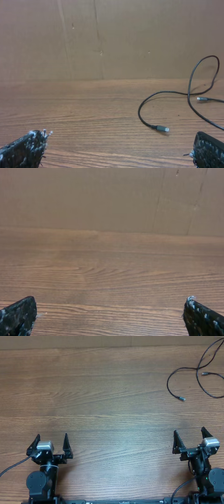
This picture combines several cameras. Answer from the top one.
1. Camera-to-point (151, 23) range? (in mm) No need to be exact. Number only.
533
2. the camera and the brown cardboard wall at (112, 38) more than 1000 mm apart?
Nope.
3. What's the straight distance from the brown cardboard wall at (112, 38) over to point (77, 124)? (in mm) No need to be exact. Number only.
346
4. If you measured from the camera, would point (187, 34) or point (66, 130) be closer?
point (66, 130)
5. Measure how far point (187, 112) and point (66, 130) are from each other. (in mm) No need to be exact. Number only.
322
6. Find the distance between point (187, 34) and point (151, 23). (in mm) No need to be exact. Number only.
131
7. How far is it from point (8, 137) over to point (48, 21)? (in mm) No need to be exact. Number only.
435
